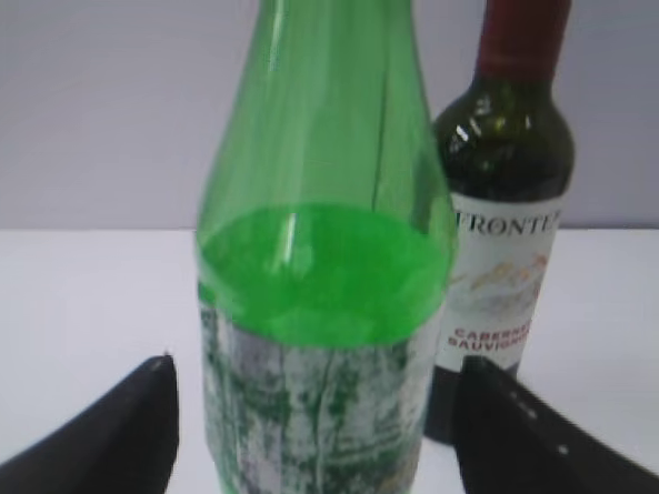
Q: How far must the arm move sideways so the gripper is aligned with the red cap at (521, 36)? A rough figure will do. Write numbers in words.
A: Right three inches.
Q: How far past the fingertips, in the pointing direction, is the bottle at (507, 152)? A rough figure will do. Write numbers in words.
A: Four inches.
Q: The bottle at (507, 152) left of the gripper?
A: No.
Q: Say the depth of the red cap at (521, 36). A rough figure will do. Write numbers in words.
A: Eight inches.
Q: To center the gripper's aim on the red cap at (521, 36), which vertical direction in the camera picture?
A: Up.
